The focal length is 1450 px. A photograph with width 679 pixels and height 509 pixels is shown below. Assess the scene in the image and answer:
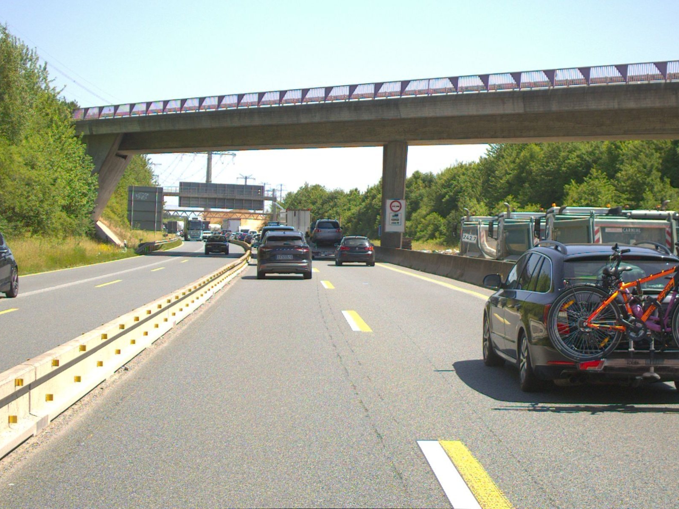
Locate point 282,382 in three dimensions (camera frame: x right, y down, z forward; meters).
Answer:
(-0.58, 1.28, 14.69)

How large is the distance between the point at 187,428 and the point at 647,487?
3852 millimetres

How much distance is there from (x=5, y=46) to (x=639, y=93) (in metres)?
30.3

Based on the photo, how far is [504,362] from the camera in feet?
53.3

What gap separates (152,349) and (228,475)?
8779mm

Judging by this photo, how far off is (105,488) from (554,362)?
5.62 meters

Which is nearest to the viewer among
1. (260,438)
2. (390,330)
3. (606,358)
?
(260,438)

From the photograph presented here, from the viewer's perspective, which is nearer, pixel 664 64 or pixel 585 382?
pixel 585 382

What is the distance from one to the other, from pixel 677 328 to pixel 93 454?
522 cm

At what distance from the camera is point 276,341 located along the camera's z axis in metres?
20.2

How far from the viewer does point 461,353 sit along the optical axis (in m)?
18.4

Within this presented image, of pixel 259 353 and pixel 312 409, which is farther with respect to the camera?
pixel 259 353

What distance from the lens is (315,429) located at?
36.9ft

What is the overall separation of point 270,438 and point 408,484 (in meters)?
2.13

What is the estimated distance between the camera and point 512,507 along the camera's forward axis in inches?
325

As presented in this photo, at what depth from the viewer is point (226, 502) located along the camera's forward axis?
8.14 m

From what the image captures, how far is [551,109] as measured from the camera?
246 feet

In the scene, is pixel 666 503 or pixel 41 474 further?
pixel 41 474

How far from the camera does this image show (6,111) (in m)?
59.0

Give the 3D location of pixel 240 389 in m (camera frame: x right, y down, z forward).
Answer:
(-0.97, 1.30, 14.15)

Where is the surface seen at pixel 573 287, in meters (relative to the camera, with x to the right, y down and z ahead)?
(2.06, 0.29, 12.82)

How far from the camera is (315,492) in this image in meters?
8.57

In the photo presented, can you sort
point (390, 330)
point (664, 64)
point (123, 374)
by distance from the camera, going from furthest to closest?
point (664, 64) > point (390, 330) > point (123, 374)
